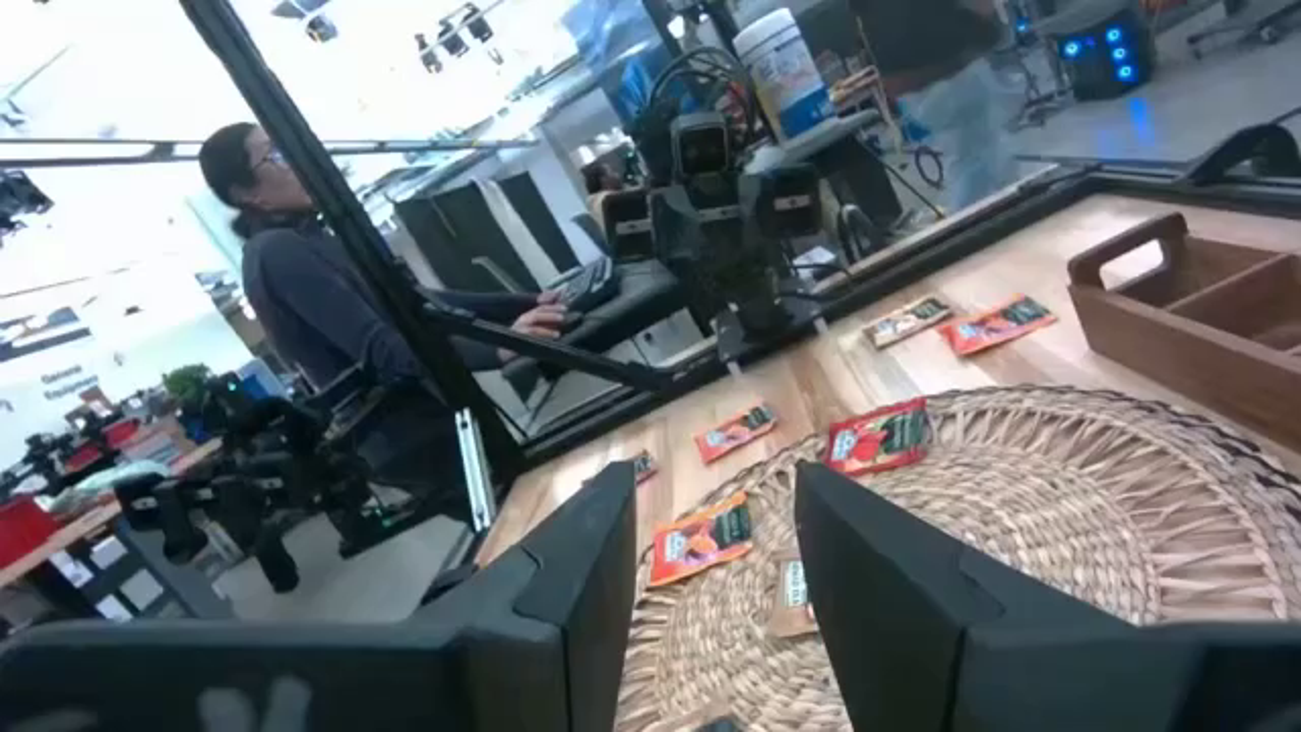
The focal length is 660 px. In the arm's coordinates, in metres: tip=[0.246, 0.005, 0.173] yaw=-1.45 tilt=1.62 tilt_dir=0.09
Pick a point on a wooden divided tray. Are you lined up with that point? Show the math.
Wooden divided tray: at (1200, 324)
Where the gripper would land if lowered straight down: below the image
Error right in the image ≈ 0.222 m
Error up in the image ≈ 0.219 m
Image right, in the arm's axes = (cos(yaw), sin(yaw)) = (cos(-1.45), sin(-1.45)) = (0.121, -0.993)
Image up, in the arm's axes = (-sin(yaw), cos(yaw)) = (0.993, 0.121)
Move = error right · image right + error up · image up = 0.222 · (0.121, -0.993) + 0.219 · (0.993, 0.121) = (0.244, -0.194) m
New position = tip + move = (0.246, 0.005) + (0.244, -0.194) = (0.490, -0.189) m
Length of the move = √(0.244² + (-0.194)²) = 0.312 m
Lined up (within 0.02 m)? 0.312 ≥ 0.02, so no
